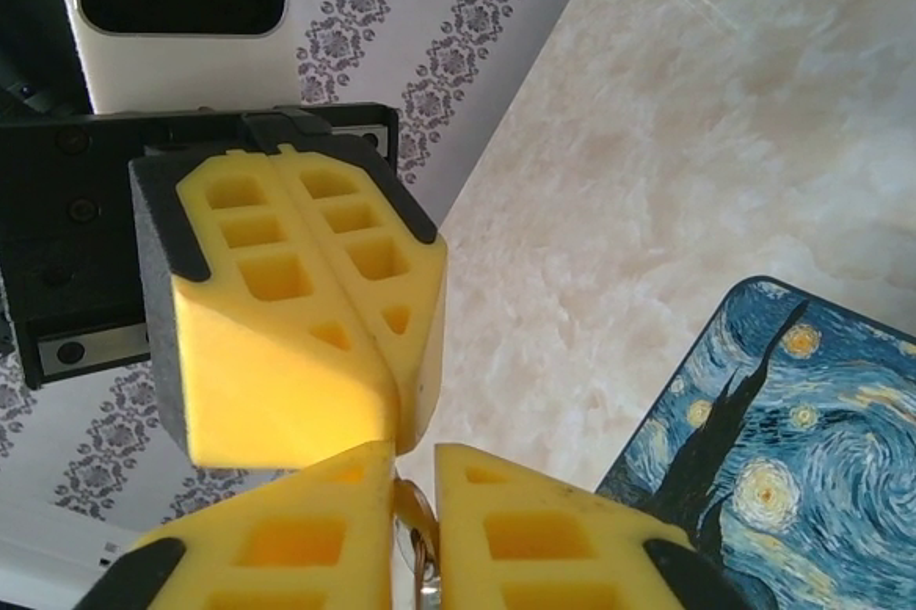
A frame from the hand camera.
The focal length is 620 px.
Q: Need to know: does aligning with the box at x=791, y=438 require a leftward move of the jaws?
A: no
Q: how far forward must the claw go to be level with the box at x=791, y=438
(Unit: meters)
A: 0.088
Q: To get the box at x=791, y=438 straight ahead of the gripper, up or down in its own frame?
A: down
